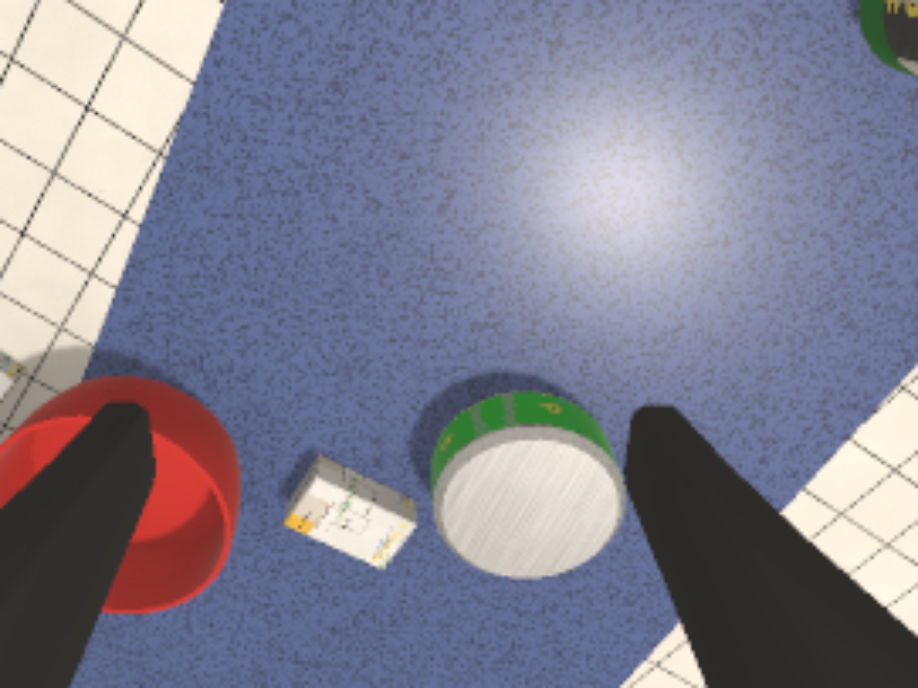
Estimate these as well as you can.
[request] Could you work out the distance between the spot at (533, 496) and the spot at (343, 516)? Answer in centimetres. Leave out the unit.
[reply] 9.1
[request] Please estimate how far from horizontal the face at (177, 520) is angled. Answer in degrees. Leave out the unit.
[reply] 0
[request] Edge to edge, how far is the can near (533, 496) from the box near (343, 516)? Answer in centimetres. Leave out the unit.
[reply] 1.2
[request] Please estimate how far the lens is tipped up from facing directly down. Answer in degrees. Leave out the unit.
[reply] 29
